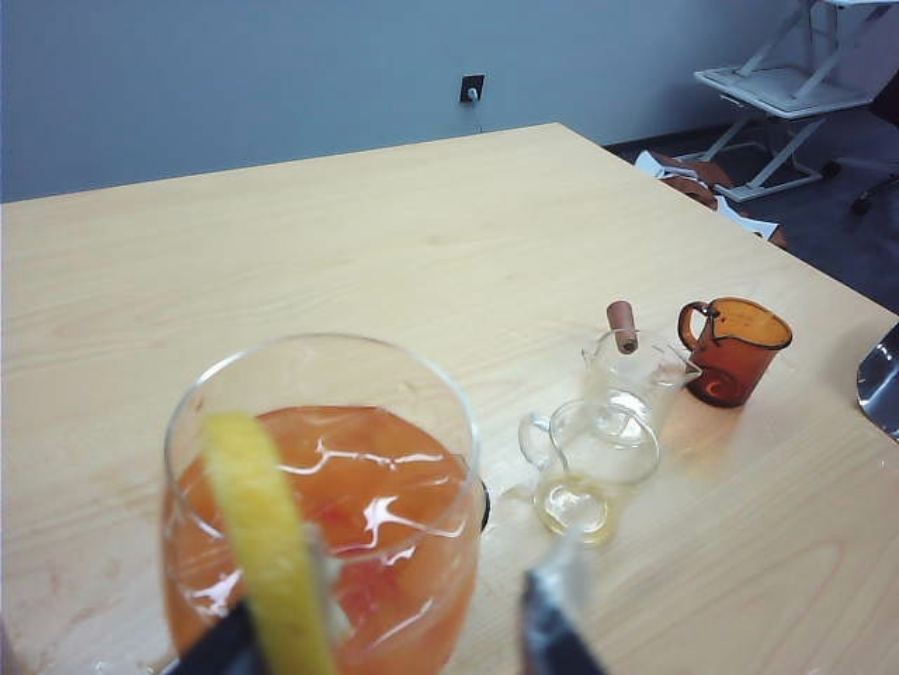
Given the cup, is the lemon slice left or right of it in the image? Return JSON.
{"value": "left"}

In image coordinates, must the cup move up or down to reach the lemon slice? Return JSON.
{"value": "down"}

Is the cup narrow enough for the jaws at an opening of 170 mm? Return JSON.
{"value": true}

